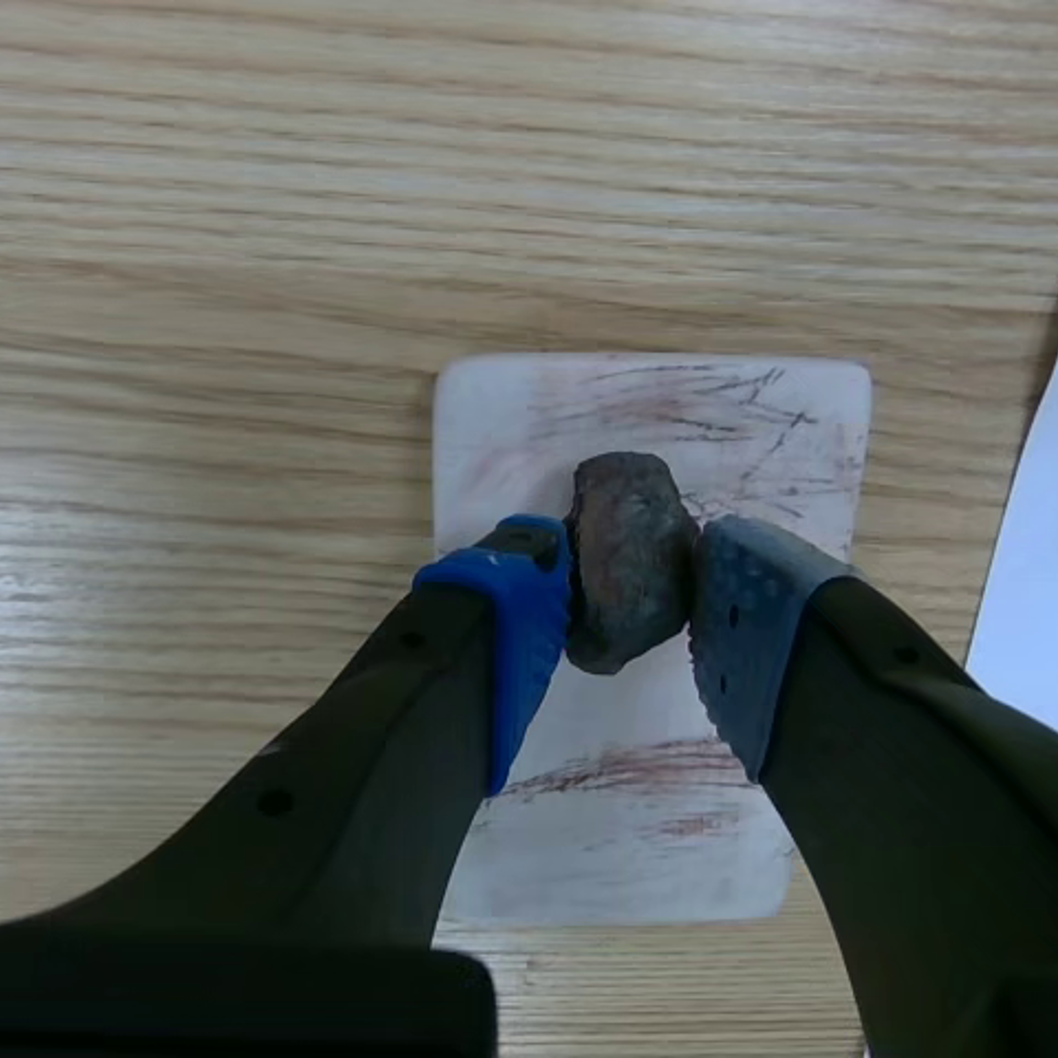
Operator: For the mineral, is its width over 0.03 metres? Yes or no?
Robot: No
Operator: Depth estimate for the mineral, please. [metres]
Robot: Approx. 0.133 metres
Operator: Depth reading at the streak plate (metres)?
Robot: Approx. 0.121 metres
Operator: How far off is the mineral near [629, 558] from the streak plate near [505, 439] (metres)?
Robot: Approx. 0.028 metres
